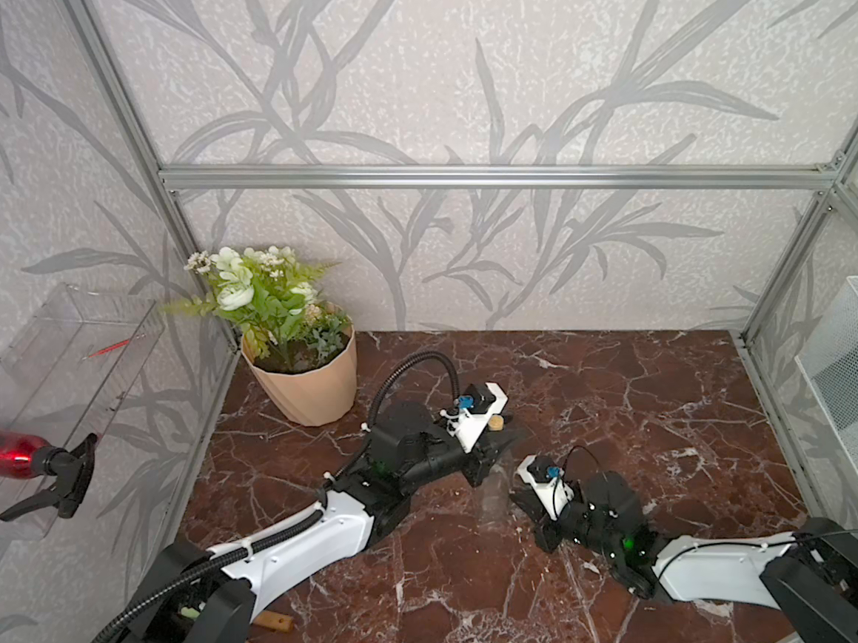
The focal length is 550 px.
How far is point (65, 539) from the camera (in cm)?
77.1
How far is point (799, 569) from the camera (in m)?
0.48
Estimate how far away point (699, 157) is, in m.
0.96
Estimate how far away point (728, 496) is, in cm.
98.2
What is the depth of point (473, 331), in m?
1.24
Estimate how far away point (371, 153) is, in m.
0.95
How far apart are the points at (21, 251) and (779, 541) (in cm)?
94.1
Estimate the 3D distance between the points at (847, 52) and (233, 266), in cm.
100.5
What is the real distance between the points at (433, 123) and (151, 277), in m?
0.57
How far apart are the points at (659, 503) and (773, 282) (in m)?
0.55
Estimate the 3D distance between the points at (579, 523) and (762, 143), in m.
0.73
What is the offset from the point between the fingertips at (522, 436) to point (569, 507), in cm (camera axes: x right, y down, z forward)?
6.8, 10.1, 0.3
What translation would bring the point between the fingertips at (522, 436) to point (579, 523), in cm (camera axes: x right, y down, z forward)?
7.8, 11.9, -1.9
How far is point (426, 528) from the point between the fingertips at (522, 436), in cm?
28.2
